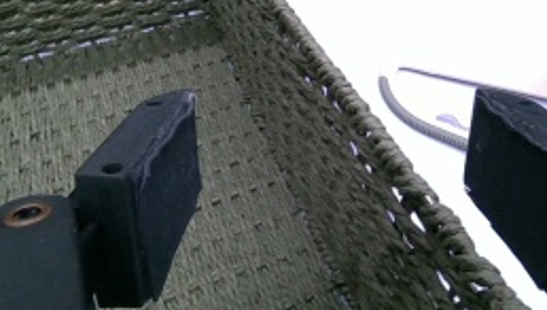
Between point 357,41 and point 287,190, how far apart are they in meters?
0.162

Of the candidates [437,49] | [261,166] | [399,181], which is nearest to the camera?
[399,181]

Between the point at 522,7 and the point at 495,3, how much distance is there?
0.024 m

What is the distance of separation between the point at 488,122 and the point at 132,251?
74mm

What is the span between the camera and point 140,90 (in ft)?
1.112

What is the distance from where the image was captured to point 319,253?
0.248m

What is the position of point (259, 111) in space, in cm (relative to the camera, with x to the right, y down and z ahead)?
(-0.8, -2.9, 30.6)

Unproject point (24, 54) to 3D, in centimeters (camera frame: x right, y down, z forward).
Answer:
(-19.1, -7.8, 36.3)

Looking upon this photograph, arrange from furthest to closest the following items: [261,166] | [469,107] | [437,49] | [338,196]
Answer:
[437,49] → [469,107] → [261,166] → [338,196]

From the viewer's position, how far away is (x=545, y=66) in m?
0.341

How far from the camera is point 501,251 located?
9.68 inches

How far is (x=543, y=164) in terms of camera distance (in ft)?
0.254

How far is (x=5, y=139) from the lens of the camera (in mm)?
317

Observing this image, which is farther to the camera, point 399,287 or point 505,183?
point 399,287

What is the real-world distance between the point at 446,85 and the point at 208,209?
0.195 meters

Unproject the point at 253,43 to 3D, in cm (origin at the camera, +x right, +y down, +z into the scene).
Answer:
(-1.1, -6.5, 26.5)

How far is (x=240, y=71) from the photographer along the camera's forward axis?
0.330 metres

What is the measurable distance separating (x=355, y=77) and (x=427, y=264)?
22.5 cm

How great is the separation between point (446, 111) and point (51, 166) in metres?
0.264

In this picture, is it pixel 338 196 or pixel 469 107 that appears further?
pixel 469 107

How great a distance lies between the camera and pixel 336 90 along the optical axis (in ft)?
0.545

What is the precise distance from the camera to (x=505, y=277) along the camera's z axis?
23.7cm

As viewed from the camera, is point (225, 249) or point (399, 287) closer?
point (399, 287)
